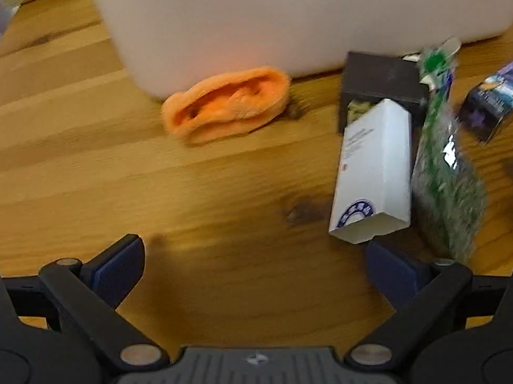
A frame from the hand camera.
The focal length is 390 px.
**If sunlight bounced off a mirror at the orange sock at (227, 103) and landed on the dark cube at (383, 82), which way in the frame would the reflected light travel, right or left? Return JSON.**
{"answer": "right"}

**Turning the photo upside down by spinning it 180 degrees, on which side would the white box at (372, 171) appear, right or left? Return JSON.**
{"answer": "left"}

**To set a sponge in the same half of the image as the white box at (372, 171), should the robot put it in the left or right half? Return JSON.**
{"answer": "right"}

